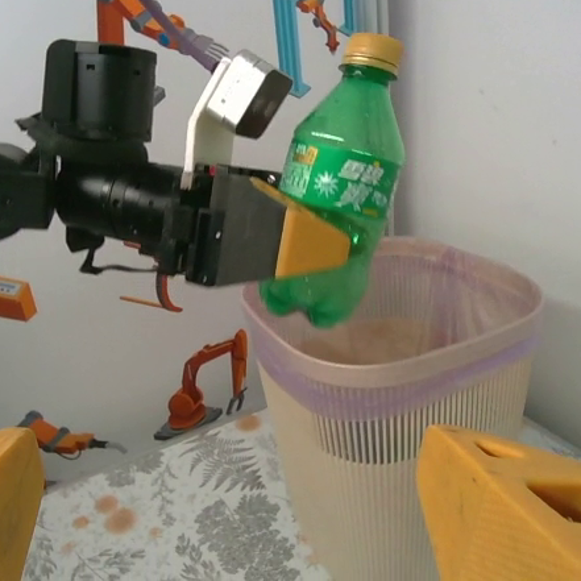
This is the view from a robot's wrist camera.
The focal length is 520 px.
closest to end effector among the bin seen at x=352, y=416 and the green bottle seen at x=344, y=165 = green bottle
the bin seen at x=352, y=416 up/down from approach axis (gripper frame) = down: 9.0 inches
